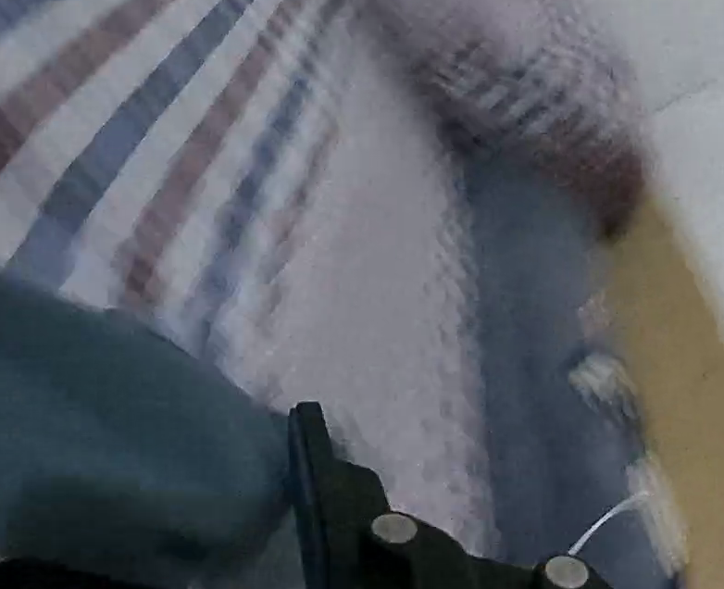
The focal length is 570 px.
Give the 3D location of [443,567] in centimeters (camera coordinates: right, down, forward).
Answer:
(1.3, 3.9, 7.5)

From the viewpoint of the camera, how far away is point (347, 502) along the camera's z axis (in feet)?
0.307

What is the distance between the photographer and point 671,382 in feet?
2.935

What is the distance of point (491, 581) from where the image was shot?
80 mm

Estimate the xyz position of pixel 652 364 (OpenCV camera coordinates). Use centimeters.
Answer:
(53.3, 12.7, 93.5)

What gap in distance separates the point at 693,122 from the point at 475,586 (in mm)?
1674

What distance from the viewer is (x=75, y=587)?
66mm

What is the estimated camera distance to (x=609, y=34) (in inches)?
49.32

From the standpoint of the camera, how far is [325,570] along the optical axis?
0.077m

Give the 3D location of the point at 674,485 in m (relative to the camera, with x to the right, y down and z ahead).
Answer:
(0.503, 0.295, 0.762)

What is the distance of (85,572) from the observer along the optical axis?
70 millimetres

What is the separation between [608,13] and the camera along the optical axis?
47.92 inches

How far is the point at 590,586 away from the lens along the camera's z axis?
0.241ft
